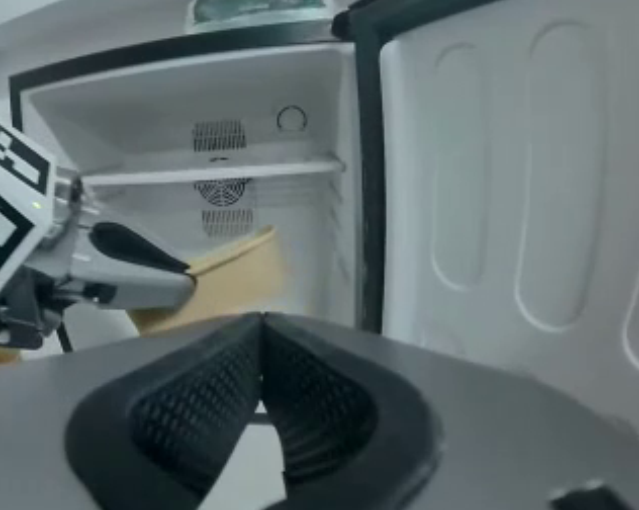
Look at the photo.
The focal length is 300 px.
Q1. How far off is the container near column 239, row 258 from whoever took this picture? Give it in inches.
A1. 10.1 inches

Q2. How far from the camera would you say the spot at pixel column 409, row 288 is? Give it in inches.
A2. 9.1 inches

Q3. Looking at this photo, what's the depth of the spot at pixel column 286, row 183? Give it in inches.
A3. 19.0 inches

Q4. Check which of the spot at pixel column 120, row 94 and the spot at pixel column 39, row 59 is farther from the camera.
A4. The spot at pixel column 39, row 59

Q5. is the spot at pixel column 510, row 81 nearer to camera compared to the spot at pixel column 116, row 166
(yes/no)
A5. Yes

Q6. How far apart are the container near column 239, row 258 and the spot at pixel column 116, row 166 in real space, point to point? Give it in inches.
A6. 13.2 inches

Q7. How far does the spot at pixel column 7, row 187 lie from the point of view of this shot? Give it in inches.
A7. 4.2 inches

